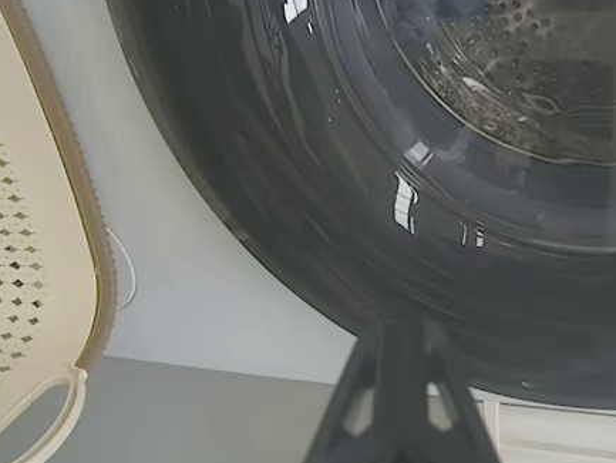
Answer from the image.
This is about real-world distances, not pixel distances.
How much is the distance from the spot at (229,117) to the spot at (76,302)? 19.7 cm
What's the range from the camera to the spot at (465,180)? 39.0 cm
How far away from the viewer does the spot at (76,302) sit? 48.5 cm
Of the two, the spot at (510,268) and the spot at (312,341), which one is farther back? The spot at (312,341)
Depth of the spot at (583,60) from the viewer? 33.7 cm
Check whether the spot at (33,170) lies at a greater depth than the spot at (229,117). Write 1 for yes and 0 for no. 1
